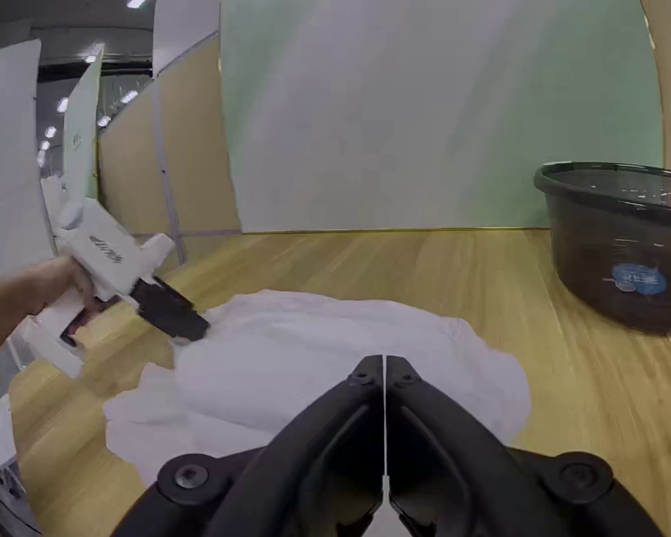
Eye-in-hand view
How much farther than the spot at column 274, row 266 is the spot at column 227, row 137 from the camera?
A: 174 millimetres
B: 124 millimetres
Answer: A
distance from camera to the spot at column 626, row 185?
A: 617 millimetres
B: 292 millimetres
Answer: B
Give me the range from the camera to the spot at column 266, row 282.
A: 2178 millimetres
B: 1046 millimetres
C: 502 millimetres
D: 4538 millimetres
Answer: C
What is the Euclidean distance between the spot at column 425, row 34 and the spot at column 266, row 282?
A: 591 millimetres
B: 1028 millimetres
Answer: A
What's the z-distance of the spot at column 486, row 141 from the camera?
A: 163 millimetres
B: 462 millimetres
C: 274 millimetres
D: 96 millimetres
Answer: B
